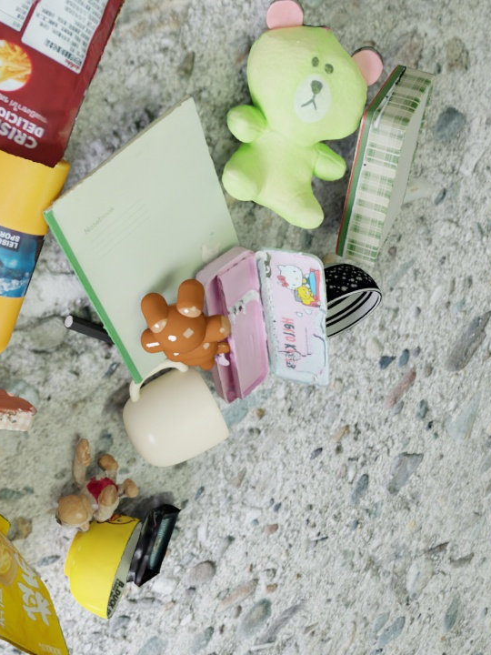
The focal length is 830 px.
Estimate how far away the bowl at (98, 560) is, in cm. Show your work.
Edges: (123, 515), (94, 614)
True span ≈ 12.1 cm
Apparent span = √((123 - 94)² + (614 - 515)²) = 103 px
Depth = focal length × true span / apparent span = 830 × 12.1 / 103 = 97.5 cm
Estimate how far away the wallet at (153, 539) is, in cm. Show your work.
Edges: (165, 503), (137, 586)
True span ≈ 10.5 cm
Apparent span = √((165 - 137)² + (586 - 503)²) = 88 px
Depth = focal length × true span / apparent span = 830 × 10.5 / 88 = 99.0 cm
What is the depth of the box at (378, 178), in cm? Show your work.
Edges: (404, 65), (356, 265)
True span ≈ 22.7 cm
Apparent span = √((404 - 356)² + (265 - 65)²) = 206 px
Depth = focal length × true span / apparent span = 830 × 22.7 / 206 = 91.5 cm
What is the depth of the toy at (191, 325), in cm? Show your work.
Edges: (190, 278), (190, 366)
True span ≈ 9.0 cm
Apparent span = 366 - 278 = 88 px
Depth = focal length × true span / apparent span = 830 × 9.0 / 88 = 84.9 cm
